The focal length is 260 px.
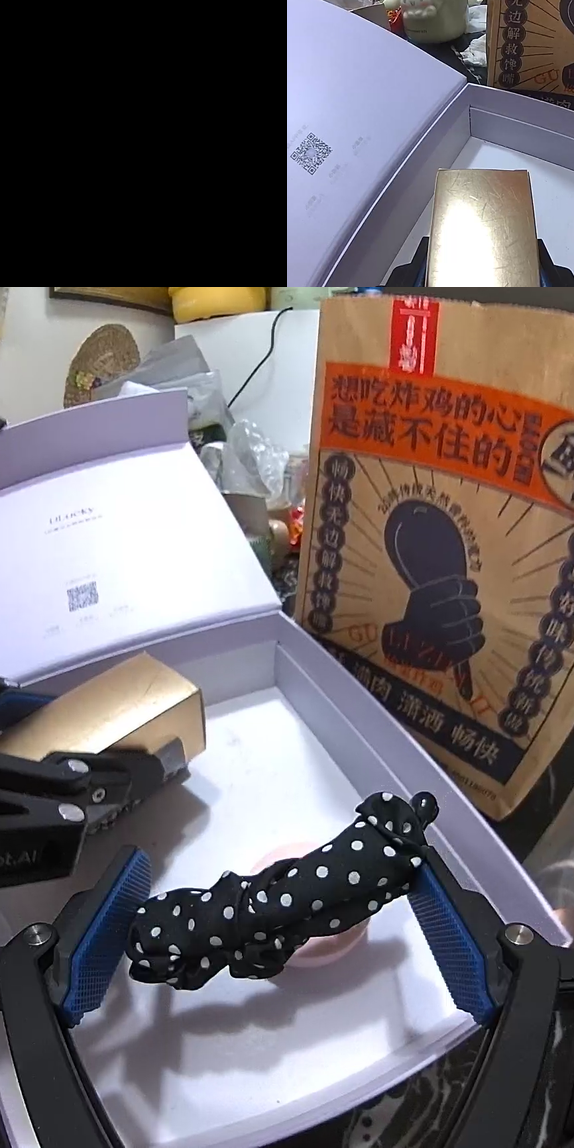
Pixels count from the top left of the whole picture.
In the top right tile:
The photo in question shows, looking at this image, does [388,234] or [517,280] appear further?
[388,234]

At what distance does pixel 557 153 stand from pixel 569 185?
2.6cm

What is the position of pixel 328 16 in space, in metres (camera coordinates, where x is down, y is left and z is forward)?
(-0.108, 0.090, 0.187)

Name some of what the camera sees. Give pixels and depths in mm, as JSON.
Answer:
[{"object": "open white gift box", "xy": [510, 146], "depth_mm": 201}, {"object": "gold rectangular box", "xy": [483, 279], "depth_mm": 81}]

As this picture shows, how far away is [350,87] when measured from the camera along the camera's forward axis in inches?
6.16

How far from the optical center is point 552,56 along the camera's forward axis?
153mm

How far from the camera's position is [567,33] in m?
0.139

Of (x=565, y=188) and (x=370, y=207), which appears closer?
(x=370, y=207)

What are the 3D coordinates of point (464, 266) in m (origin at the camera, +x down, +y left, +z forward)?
(0.045, -0.011, 0.086)

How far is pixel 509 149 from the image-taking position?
20.3 cm

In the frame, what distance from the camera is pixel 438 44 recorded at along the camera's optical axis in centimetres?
35.4

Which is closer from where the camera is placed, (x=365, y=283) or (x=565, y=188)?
(x=365, y=283)

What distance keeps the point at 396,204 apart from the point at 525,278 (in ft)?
0.284

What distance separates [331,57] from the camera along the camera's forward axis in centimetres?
16.5

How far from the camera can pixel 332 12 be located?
190 mm

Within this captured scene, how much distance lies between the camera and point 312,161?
129 mm

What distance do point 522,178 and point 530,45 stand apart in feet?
0.316

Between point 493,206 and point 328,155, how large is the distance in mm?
90
